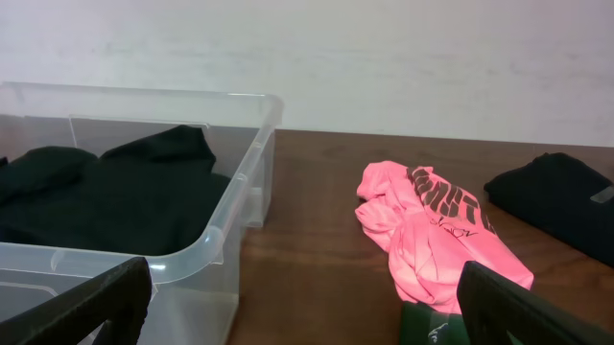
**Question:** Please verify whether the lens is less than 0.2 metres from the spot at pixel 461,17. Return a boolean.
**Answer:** false

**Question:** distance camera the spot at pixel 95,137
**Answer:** About 41.1 centimetres.

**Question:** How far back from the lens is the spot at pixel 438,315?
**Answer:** I'd estimate 24.2 centimetres.

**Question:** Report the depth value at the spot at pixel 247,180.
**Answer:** Close to 21.5 centimetres.

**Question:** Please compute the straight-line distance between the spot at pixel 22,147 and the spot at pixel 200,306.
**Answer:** ~40.5 centimetres

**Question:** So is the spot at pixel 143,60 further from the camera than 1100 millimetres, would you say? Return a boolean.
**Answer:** false

